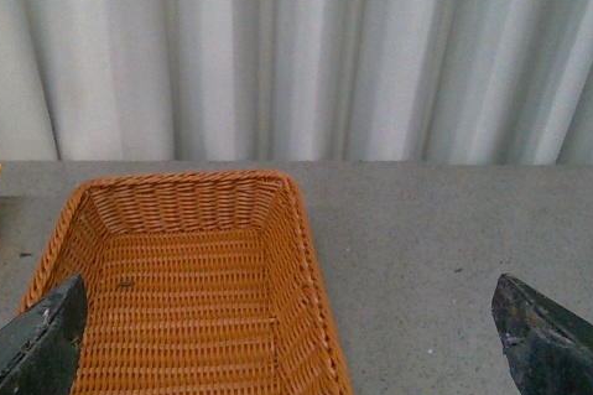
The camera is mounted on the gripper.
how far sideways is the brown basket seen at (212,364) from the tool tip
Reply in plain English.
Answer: 0.031 metres left or so.
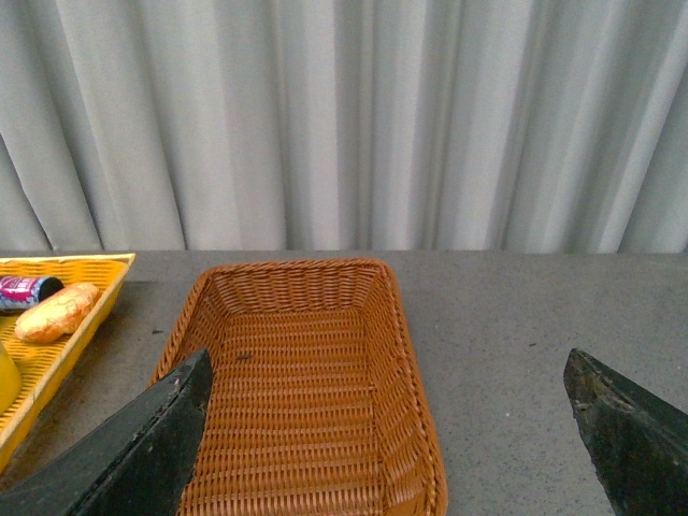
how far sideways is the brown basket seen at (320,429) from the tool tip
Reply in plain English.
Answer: 0.031 metres left or so.
